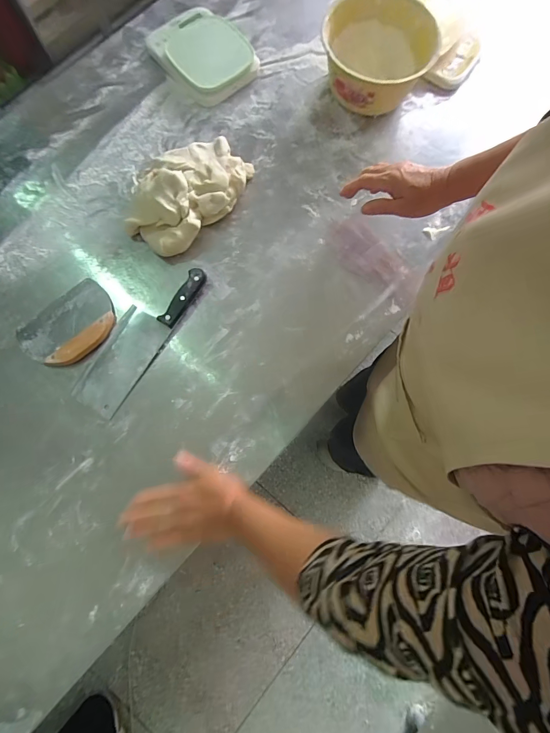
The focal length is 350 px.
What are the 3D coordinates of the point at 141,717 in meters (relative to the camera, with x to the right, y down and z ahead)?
(-0.414, 1.091, 1.092)

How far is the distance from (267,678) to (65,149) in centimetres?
152.5

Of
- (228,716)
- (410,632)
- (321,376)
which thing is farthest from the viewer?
(228,716)

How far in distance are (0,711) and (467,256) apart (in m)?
0.774

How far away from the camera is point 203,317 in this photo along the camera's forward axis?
1.918ft

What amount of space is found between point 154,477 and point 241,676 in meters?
1.037

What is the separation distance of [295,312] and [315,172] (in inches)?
10.75

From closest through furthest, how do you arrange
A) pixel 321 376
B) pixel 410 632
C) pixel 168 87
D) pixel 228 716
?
pixel 410 632
pixel 321 376
pixel 168 87
pixel 228 716

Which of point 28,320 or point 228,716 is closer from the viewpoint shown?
point 28,320

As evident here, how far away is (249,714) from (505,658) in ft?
4.465

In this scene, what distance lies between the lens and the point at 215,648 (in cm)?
115.1

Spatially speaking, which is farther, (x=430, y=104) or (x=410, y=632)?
(x=430, y=104)

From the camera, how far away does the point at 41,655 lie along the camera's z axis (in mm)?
487

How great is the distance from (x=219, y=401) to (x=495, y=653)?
17.44 inches

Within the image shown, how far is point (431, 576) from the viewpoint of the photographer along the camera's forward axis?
0.740 ft

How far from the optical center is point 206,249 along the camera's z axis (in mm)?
612

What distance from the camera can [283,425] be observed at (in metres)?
0.554

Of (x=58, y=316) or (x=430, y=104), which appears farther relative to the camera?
(x=430, y=104)

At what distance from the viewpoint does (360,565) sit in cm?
31.2

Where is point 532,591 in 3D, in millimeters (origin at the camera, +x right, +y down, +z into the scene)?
(120, 105, 165)

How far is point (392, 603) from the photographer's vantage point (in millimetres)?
245

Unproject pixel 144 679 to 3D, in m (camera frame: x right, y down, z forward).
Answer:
(-0.416, 0.995, 1.118)

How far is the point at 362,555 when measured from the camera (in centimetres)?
32.1
